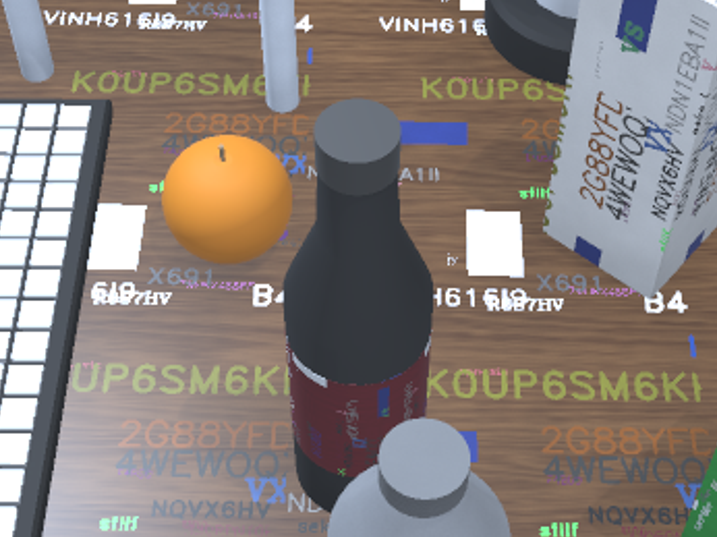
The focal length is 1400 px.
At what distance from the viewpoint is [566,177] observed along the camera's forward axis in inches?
27.76

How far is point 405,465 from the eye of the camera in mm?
455

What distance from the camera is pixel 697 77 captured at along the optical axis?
59.8cm

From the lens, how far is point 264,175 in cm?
70.0
